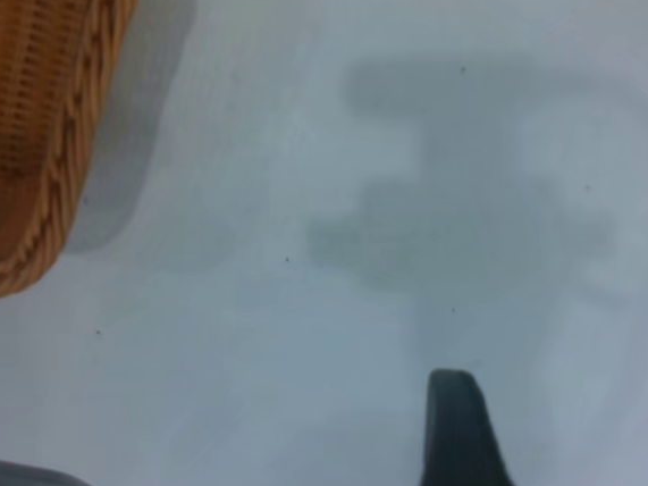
Between the point at [456, 464] and the point at [225, 64], the nearer to the camera turns out to be the point at [456, 464].
Between the point at [343, 304] and the basket at [28, 119], the distance is 0.18 m.
The distance from the camera to the basket at [28, 119] is 0.33 m.
The actual distance between the point at [225, 64] and the point at [456, 464] is close to 0.29 m.
As the crow flies, the point at [43, 461] to the point at [341, 82] is 0.26 m.
